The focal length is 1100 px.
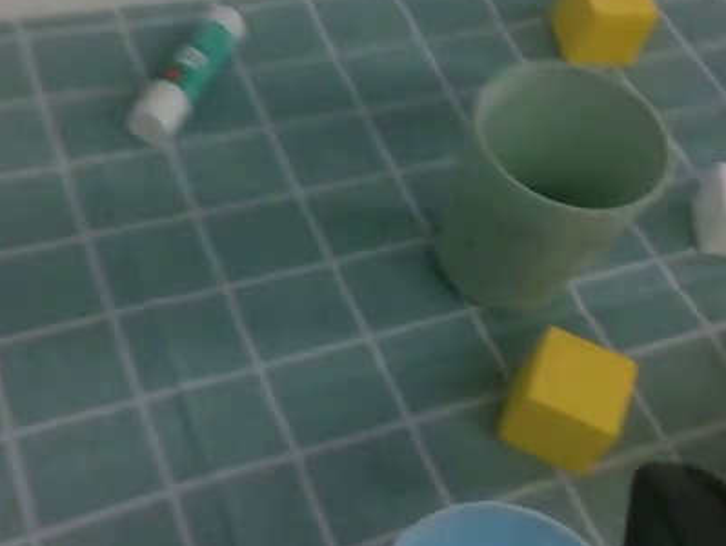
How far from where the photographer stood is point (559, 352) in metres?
0.42

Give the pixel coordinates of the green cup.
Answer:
[552, 190]

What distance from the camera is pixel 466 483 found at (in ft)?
1.38

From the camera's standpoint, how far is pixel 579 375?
416 mm

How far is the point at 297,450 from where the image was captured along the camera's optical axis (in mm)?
413

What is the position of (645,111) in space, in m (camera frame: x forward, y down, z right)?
(0.417, -0.060, 0.104)

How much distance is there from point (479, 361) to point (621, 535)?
0.280 ft

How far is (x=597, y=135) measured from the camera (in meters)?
0.44

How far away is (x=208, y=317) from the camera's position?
0.44 metres

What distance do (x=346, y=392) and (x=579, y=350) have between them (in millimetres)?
90

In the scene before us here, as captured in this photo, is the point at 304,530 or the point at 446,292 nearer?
the point at 304,530

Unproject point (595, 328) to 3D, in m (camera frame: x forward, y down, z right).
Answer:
(0.477, 0.024, 0.098)

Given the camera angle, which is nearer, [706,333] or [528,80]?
[528,80]

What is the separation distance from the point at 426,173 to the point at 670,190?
0.12 meters

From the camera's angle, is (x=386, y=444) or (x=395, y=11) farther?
(x=395, y=11)

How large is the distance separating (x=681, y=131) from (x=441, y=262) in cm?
16.8

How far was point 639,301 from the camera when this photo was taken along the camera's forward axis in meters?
0.49

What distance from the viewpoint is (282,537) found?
390 mm
